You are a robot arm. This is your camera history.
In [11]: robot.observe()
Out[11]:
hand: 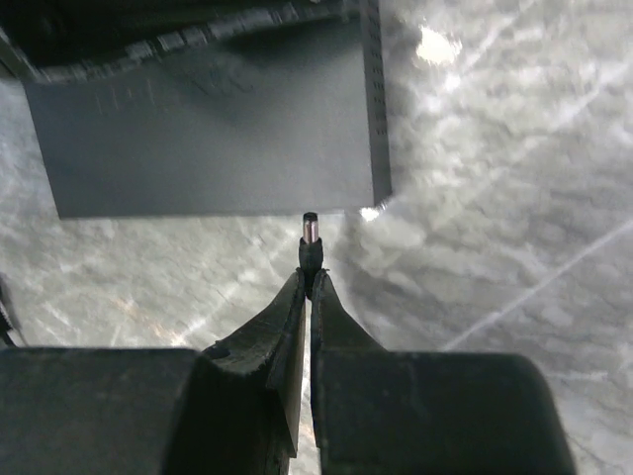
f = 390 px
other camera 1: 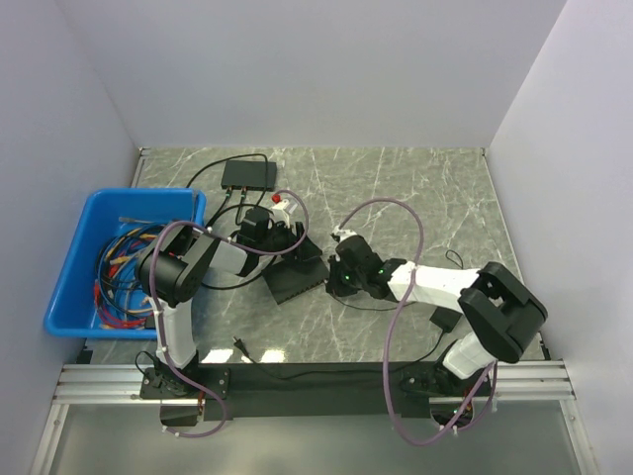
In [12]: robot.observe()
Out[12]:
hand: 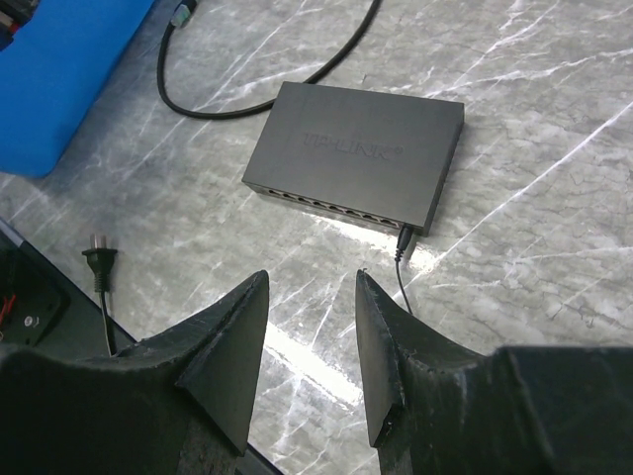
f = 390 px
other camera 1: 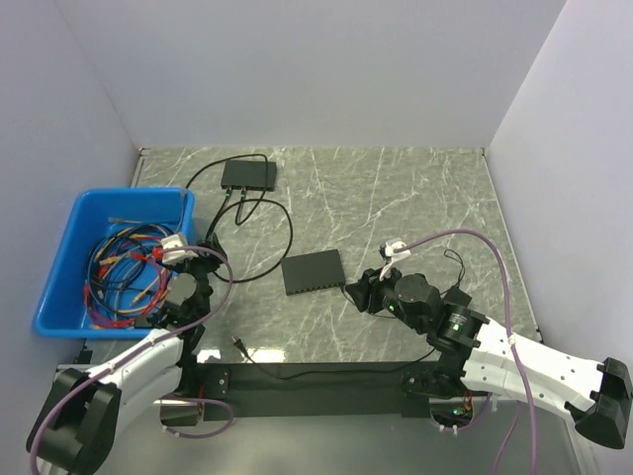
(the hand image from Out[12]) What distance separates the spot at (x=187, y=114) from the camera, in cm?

40.6cm.

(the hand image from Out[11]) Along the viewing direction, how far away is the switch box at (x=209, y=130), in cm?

14.3cm.

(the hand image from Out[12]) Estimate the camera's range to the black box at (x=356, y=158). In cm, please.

30.0cm.

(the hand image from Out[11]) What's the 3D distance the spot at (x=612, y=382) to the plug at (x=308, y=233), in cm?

12.0cm.

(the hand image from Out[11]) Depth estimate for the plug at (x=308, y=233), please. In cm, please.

13.6cm.

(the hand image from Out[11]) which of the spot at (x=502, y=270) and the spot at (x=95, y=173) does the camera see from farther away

The spot at (x=95, y=173).

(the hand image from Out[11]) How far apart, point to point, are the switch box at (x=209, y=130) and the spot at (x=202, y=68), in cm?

2.1cm.

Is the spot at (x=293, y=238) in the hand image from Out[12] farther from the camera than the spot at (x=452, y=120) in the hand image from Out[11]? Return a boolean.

True

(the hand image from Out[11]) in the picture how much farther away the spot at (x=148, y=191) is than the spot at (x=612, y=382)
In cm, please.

2.6cm.

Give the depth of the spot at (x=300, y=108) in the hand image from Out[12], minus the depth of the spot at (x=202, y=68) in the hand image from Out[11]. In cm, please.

19.4cm.

